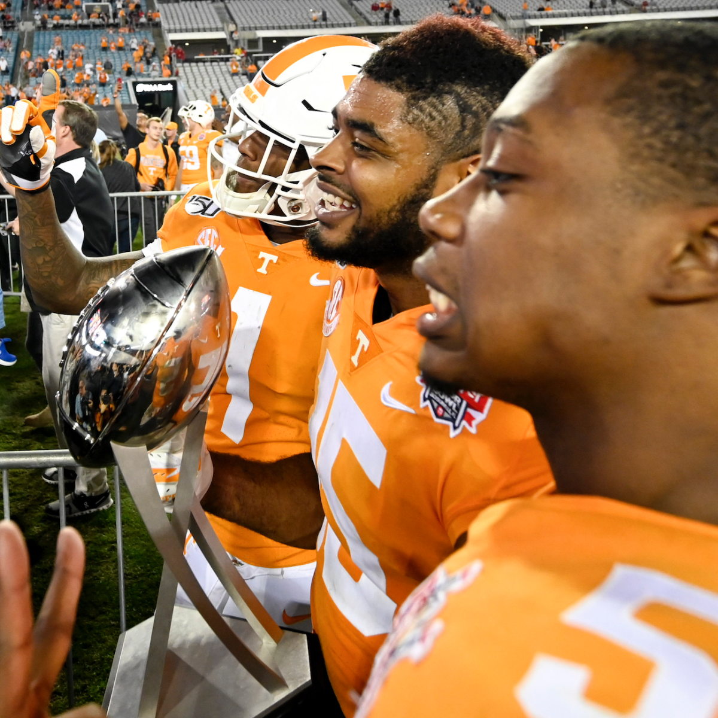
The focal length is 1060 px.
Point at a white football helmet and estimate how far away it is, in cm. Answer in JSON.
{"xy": [287, 122], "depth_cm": 151.5}
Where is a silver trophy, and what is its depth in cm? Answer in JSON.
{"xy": [133, 416], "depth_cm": 104.9}
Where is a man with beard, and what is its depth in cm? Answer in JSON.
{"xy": [373, 342], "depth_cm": 117.5}
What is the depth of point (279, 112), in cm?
151.8
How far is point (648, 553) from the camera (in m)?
0.700
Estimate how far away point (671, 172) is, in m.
0.733
